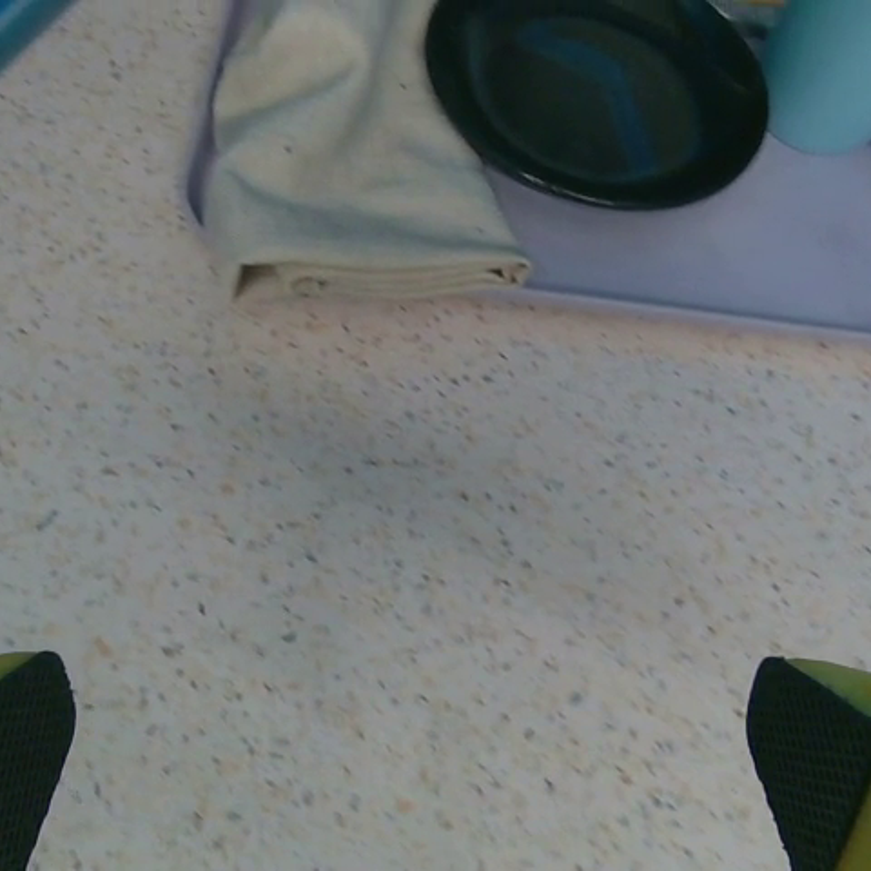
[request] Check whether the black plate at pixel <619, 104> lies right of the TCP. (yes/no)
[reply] Yes.
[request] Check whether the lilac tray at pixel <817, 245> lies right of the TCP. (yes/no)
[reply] Yes.
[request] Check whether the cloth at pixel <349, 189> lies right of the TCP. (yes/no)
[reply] No.
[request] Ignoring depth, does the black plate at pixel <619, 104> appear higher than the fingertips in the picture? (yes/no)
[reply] Yes.
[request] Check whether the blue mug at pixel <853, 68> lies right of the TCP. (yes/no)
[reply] Yes.
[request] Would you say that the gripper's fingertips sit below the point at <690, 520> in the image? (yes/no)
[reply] Yes.
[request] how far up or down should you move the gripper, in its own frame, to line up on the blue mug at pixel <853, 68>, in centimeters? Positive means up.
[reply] 7.6
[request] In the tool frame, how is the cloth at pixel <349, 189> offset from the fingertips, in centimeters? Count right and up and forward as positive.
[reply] [-2.3, 3.6, 19.6]
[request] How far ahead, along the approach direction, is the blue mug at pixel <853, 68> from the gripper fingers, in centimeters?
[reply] 25.6
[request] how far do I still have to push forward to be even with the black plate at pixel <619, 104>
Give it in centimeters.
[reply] 27.3
